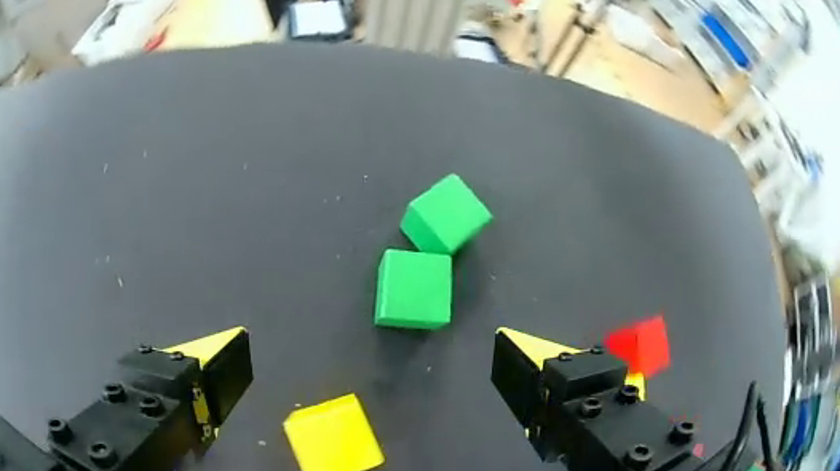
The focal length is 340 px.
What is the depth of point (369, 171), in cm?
19.6
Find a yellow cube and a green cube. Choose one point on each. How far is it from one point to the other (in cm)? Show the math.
Yellow cube: at (332, 441), depth ~ 10.7 cm
Green cube: at (446, 214), depth ~ 15.6 cm
Gap across the image ~ 10.0 cm
Depth gap = 15.6 - 10.7 = 4.9 cm
Total distance = sqrt(gap across the image**2 + depth gap**2) = sqrt(10.0**2 + 4.9**2) = 11.1 cm
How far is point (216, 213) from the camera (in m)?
0.17
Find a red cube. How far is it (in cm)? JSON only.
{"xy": [641, 345], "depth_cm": 13.9}
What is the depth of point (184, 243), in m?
0.16
